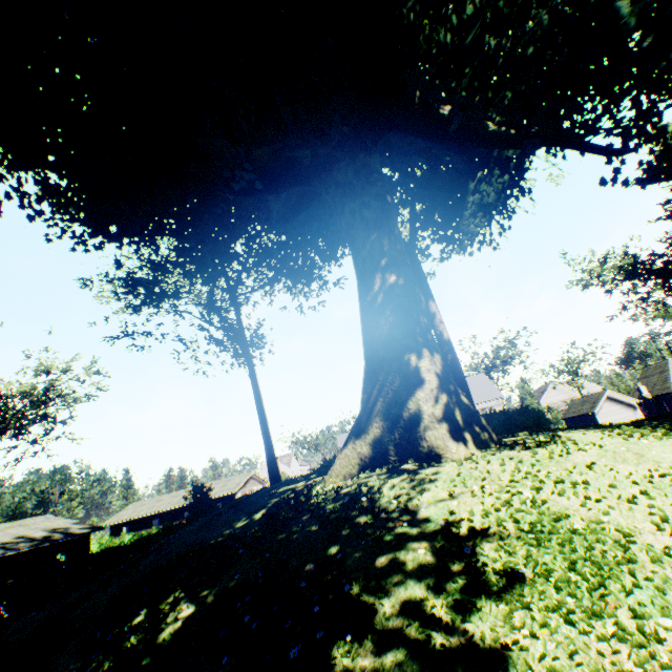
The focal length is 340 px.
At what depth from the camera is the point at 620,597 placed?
302 centimetres

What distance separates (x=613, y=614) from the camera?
293 cm

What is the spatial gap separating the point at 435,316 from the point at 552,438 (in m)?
7.59

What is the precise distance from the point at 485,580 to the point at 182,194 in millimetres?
10100

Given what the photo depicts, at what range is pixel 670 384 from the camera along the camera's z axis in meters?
45.1

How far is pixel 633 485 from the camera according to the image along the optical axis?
4.88m

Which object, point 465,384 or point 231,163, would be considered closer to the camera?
point 231,163

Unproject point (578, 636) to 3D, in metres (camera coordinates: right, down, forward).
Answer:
(2.15, 2.67, 2.98)

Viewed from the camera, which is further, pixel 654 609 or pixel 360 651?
pixel 360 651

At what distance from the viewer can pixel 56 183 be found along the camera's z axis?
12.5 metres

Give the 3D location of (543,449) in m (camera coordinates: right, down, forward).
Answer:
(4.31, 2.37, 6.98)

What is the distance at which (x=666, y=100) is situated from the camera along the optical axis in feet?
29.6

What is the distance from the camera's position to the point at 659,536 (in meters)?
3.74

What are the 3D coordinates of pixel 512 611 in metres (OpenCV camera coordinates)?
(1.82, 2.83, 3.46)

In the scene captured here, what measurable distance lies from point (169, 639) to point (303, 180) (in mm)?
12480

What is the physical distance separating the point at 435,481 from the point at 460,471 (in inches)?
21.2

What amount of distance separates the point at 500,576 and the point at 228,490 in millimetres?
49465

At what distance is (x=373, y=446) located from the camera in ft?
28.2

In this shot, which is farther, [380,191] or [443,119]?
[443,119]

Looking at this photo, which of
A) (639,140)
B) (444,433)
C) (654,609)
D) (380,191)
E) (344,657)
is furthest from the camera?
(639,140)

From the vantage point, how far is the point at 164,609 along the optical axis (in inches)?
249

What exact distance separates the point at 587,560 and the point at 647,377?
218ft

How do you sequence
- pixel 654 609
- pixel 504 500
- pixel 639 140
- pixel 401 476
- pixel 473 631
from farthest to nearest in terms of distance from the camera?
pixel 639 140
pixel 401 476
pixel 504 500
pixel 473 631
pixel 654 609
